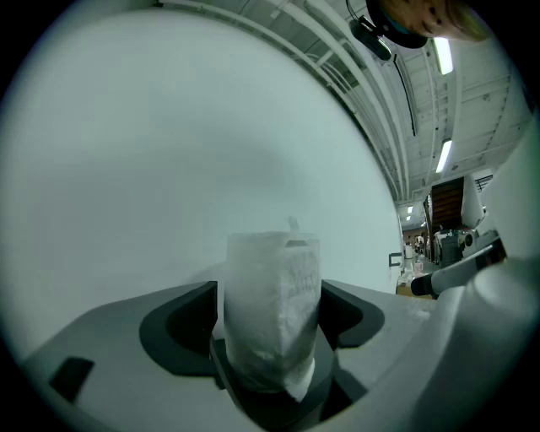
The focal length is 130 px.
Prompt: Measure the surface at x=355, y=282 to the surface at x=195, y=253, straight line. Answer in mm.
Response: 407 millimetres

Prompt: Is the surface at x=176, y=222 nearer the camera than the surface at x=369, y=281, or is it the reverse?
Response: the surface at x=176, y=222

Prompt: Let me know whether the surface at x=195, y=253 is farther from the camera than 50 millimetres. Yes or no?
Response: yes

